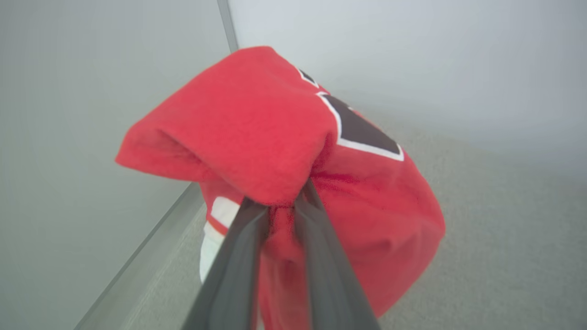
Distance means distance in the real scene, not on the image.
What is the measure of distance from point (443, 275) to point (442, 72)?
35.7 cm

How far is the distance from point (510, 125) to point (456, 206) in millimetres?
295

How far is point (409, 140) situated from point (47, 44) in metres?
0.50

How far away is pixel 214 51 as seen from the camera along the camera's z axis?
0.52m

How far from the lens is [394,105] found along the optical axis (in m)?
0.51

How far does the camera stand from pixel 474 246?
23.3 cm

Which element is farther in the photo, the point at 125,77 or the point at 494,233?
the point at 125,77

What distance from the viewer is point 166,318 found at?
22.1cm

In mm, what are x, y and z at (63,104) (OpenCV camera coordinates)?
(-326, -76, 303)

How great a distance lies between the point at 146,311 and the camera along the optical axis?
0.746ft

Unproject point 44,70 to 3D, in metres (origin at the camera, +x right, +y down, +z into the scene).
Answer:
(-0.321, -0.113, 0.270)

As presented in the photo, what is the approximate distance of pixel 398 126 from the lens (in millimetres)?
344

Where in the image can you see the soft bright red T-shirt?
(257, 132)

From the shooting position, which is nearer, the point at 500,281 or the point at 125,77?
the point at 500,281

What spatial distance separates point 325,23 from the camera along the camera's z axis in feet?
1.45

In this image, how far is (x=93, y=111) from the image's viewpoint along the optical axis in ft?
1.12

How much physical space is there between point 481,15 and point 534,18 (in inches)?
2.63

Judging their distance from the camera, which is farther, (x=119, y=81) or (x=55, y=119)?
(x=119, y=81)
